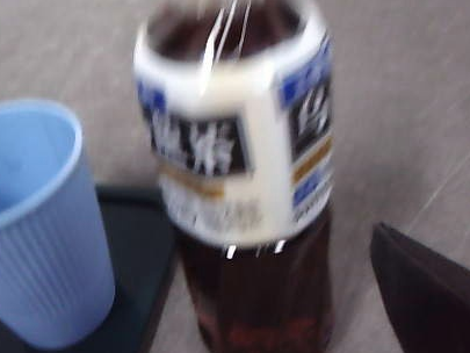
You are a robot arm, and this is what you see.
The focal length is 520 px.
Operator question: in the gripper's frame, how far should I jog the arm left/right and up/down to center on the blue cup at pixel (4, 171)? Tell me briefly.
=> The gripper should go 8.6 cm left and 4.7 cm down.
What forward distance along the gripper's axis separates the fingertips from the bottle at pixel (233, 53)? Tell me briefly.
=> Roughly 3.5 cm.
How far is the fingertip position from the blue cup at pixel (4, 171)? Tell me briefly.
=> Around 16.1 cm to the blue cup at pixel (4, 171).
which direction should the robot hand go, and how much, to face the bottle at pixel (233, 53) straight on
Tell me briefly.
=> I'd say 1.4 cm right and 3.7 cm up.
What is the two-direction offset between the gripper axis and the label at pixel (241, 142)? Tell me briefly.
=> Shift 1.8 cm right and 1.0 cm up.
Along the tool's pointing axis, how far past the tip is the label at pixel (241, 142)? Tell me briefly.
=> 3.5 cm from the fingertips.
